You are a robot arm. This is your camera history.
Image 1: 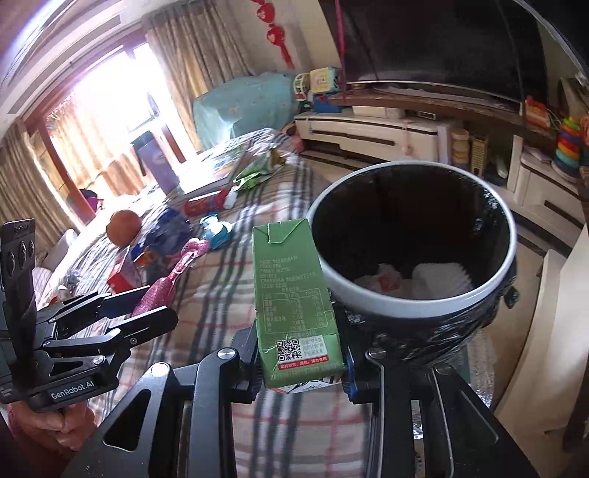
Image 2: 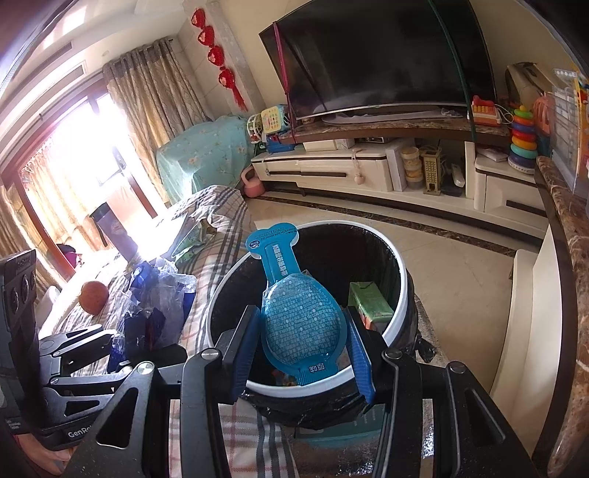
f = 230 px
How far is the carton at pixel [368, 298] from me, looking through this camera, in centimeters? 23.0
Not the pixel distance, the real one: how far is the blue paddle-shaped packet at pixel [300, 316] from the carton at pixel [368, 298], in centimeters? 14.2
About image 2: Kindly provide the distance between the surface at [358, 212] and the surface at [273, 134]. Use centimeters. 86.8
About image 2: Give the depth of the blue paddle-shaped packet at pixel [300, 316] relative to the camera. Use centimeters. 10.9
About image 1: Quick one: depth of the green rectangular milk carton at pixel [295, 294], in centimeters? 9.9
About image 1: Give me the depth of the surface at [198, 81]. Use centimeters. 175.4
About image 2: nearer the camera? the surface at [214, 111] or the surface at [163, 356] surface at [163, 356]
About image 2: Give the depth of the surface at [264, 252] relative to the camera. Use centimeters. 14.7
